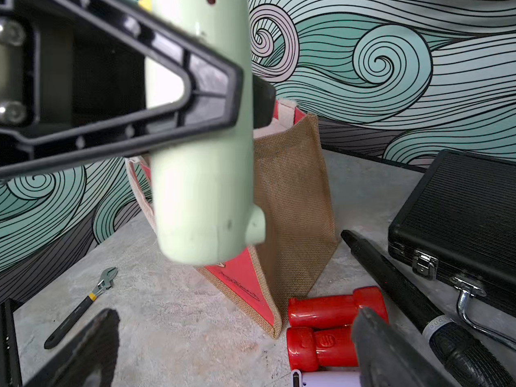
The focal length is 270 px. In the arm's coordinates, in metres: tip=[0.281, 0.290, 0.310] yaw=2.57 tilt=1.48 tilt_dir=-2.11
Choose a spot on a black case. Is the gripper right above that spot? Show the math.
Black case: pixel (511, 225)
Where the gripper would land: below the picture
Offset right in the picture ≈ 0.294 m
Offset up in the picture ≈ 0.202 m
Picture right, in the arm's axes = (cos(yaw), sin(yaw)) = (cos(2.57), sin(2.57)) = (-0.841, 0.541)
Picture up, in the arm's axes = (-sin(yaw), cos(yaw)) = (-0.541, -0.841)
Move = offset right × picture right + offset up × picture up = 0.294 × (-0.841, 0.541) + 0.202 × (-0.541, -0.841) = (-0.357, -0.011) m
Target = tip + move = (0.281, 0.290) + (-0.357, -0.011) = (-0.076, 0.279) m
Distance to move = √((-0.357)² + (-0.011)²) = 0.357 m
Lined up (within 0.02 m)? 0.357 ≥ 0.02, so no
